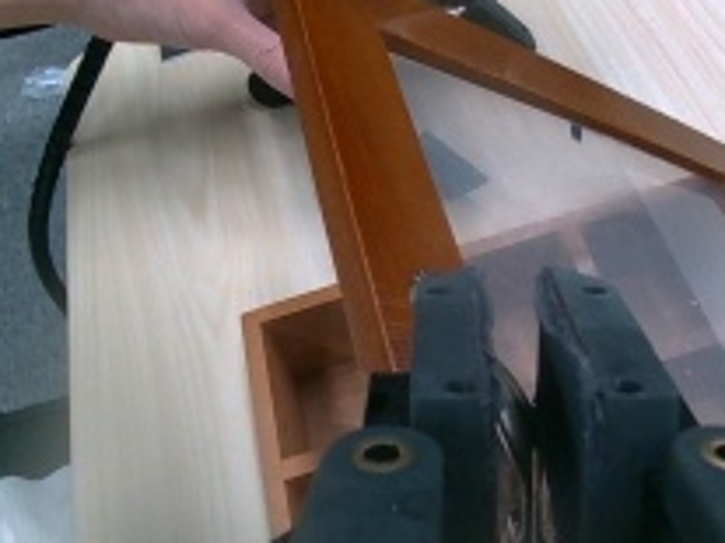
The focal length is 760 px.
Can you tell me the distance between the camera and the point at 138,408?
1.144 ft

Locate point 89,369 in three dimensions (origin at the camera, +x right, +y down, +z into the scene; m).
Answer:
(-0.125, 0.046, 0.366)

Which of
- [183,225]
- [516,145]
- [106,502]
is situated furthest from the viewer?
[183,225]

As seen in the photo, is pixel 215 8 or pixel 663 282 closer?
pixel 663 282

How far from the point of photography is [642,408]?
0.239 ft

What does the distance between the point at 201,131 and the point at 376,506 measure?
40.0 centimetres

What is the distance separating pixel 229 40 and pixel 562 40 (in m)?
0.191

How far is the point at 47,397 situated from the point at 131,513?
951 millimetres

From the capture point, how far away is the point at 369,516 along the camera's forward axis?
0.201ft

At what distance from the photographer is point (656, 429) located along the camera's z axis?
73 mm

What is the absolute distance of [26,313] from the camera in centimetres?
129.1

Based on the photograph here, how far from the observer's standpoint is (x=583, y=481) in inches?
3.02

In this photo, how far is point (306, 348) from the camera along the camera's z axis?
292 millimetres

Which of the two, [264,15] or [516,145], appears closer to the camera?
[516,145]

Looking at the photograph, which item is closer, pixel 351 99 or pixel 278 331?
pixel 351 99

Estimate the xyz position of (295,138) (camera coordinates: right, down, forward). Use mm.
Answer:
(-35, -72, 421)

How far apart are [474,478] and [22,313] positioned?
1.336m

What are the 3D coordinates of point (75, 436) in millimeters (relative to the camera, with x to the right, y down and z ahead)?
(-125, 73, 347)

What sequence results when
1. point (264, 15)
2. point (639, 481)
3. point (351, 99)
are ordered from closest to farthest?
point (639, 481)
point (351, 99)
point (264, 15)

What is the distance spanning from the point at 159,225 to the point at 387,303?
0.962 feet

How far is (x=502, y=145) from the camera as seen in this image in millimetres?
224

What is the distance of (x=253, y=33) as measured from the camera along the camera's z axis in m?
0.337

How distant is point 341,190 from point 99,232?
28.4cm
